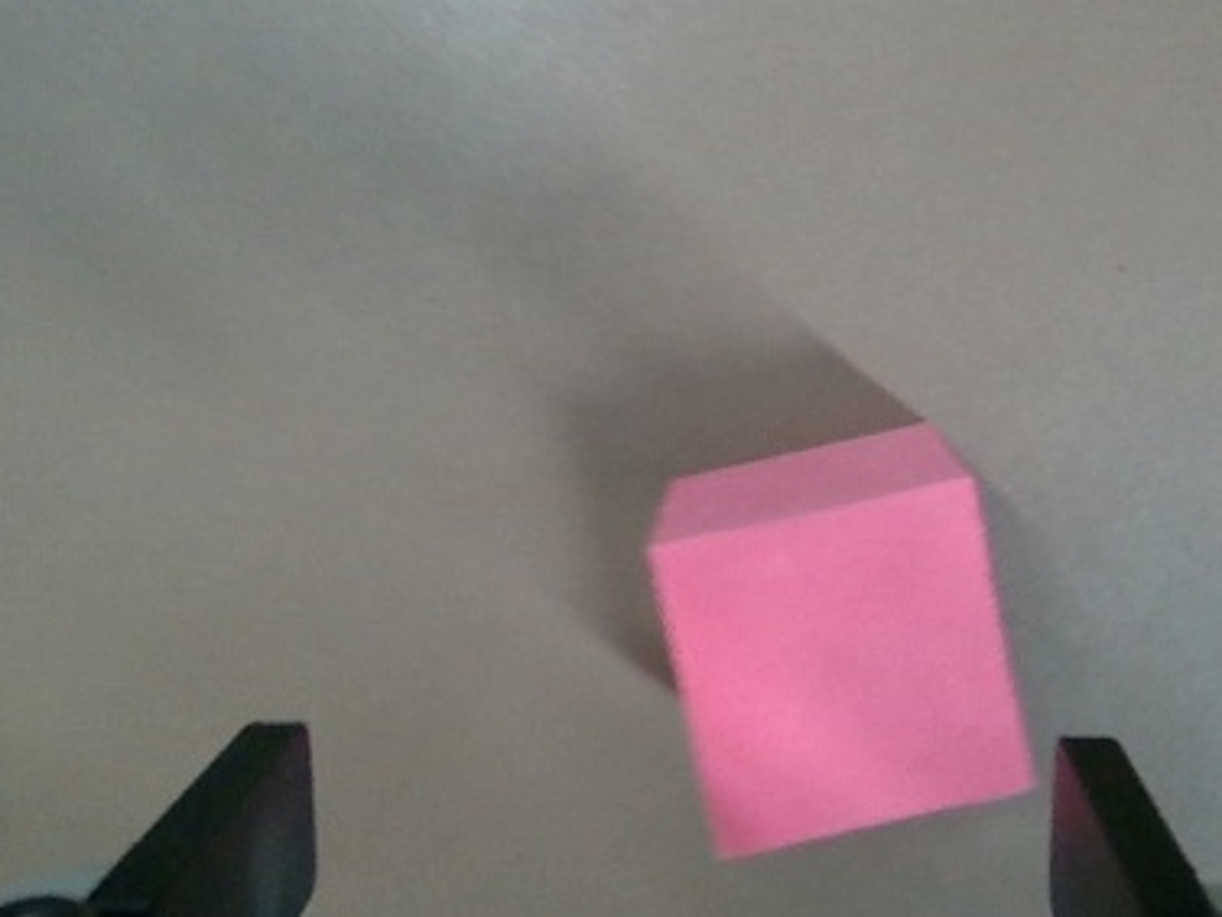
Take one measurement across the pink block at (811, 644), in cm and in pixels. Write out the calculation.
Real size ≈ 5.8 cm
Edges: (678, 674), (995, 603)
Size in the image = sqrt((995 - 678)^2 + (674 - 603)^2) = 325 px
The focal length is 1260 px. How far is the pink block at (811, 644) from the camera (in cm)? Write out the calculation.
Depth = focal length * real size / size in the image = 1260 * 5.8 / 325 = 22.5 cm
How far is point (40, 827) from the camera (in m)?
0.289
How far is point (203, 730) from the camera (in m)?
0.288
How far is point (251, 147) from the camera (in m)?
0.276
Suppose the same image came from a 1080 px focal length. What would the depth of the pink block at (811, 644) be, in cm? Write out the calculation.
Depth = focal length * real size / size in the image = 1080 * 5.8 / 325 = 19.3 cm
